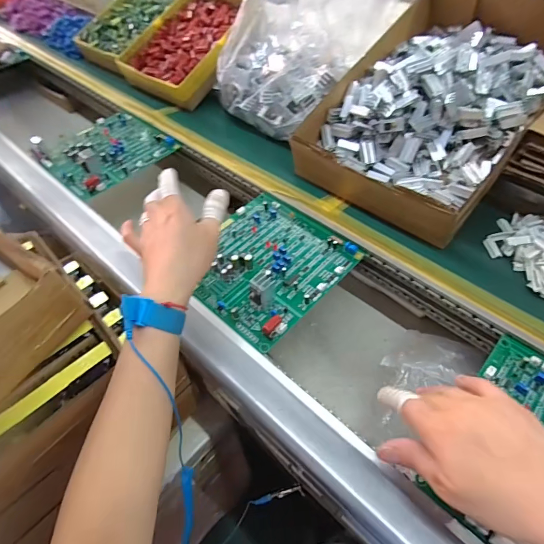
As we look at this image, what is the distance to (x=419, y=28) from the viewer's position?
612 millimetres

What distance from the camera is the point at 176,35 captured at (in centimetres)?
74.7

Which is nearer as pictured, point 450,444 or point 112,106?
point 450,444

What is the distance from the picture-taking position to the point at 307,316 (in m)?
0.53

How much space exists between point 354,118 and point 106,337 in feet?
1.40

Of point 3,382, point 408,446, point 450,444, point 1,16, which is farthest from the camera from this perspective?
point 1,16

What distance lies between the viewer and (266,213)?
20.56 inches

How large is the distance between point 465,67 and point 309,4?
0.27 m

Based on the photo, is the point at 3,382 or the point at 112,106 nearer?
the point at 3,382

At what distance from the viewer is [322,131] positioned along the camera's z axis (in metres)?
0.54

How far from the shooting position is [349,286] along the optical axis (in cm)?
56.2

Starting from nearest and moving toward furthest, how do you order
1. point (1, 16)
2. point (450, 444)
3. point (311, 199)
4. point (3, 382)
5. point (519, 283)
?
1. point (450, 444)
2. point (3, 382)
3. point (519, 283)
4. point (311, 199)
5. point (1, 16)

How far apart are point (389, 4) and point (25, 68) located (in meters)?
0.93

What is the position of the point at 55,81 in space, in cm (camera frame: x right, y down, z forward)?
(-51.4, -45.2, 89.6)

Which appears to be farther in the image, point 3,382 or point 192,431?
point 192,431

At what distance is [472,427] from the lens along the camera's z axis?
0.24 m

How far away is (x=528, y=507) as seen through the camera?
21.2 centimetres

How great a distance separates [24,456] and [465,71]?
634mm

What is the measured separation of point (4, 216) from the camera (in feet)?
2.77

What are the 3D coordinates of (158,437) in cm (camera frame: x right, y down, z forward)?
(-9.5, 13.8, 31.5)

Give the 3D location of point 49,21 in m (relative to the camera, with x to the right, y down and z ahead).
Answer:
(-0.571, -0.642, 0.969)

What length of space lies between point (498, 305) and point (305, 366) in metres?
0.24

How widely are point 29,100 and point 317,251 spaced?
953 millimetres
